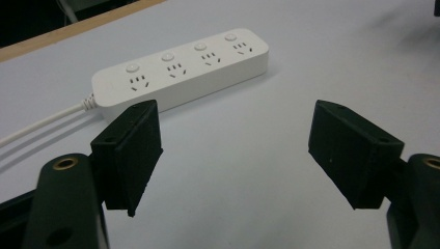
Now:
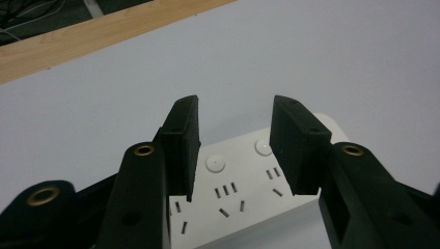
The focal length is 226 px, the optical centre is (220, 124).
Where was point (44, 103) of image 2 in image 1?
[53, 60]
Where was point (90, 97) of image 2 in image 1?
[86, 53]
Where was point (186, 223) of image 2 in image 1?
[148, 83]
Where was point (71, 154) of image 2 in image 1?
[74, 81]
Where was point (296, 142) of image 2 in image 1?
on the gripper
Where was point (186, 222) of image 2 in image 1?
[148, 82]
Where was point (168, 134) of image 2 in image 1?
on the gripper
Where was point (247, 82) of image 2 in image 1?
[198, 32]
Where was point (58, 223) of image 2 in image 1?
on the gripper
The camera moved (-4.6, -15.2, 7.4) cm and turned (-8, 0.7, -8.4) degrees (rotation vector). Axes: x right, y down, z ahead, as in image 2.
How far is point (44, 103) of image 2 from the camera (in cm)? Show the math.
Same point in image 1: (53, 60)
Lens distortion: small
Corrected for the turn = (53, 60) rotated by (8, -0.7, 8.4) degrees = (53, -3)
Shift in y = -3 - 103 = -106 px
Pixels from centre = -3 - 124 = -127 px
Depth = (focal length × move down - pixels from centre × move ahead) / shift = (226 × (-15.2) - (-127) × 7.4) / (-106) = (-3435.2 - (-939.8)) / (-106) = -2495.4 / (-106) = 23.5 cm
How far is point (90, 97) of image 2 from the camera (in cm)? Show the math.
Same point in image 1: (86, 53)
Lens distortion: small
Corrected for the turn = (86, 53) rotated by (8, -0.7, 8.4) degrees = (89, -5)
Shift in y = -5 - 97 = -102 px
Pixels from centre = -5 - 124 = -129 px
Depth = (focal length × move down - pixels from centre × move ahead) / shift = (226 × (-15.2) - (-129) × 7.4) / (-102) = (-3435.2 - (-954.6)) / (-102) = -2480.6 / (-102) = 24.3 cm
